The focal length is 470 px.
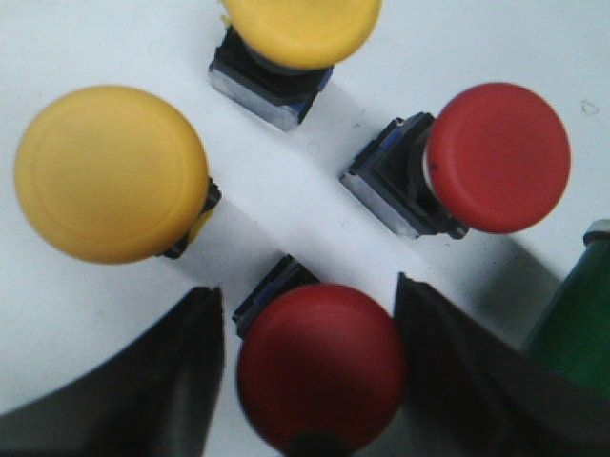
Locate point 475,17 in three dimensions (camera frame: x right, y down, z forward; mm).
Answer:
(73, -82, 203)

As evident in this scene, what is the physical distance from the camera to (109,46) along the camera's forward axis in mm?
171

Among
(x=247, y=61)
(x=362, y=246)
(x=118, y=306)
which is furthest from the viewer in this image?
(x=362, y=246)

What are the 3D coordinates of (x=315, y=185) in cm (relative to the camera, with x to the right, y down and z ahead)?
(0.4, -0.9, 18.5)

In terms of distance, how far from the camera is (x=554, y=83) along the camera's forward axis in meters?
0.210

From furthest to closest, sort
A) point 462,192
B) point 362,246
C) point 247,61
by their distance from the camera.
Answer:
point 362,246, point 247,61, point 462,192

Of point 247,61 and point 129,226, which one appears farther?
point 247,61

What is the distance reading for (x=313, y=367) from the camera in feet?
0.321

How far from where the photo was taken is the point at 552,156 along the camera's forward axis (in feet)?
0.396

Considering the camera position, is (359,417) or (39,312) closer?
(359,417)

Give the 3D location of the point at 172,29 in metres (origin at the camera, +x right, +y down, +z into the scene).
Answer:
(-0.050, -0.067, 0.176)

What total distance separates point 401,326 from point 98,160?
81 millimetres

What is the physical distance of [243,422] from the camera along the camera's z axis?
17.4 centimetres

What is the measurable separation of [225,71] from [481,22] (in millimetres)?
120

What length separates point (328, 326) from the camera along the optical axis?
100mm

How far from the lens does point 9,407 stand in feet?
0.518

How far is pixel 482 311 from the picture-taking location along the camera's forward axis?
19.6 centimetres

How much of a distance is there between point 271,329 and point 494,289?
0.132m

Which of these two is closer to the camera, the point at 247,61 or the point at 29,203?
the point at 29,203

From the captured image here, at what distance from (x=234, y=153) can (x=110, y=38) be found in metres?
0.061

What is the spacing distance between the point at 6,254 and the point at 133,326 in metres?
0.049

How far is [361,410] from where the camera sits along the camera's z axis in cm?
9.8

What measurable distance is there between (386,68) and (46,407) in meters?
0.168
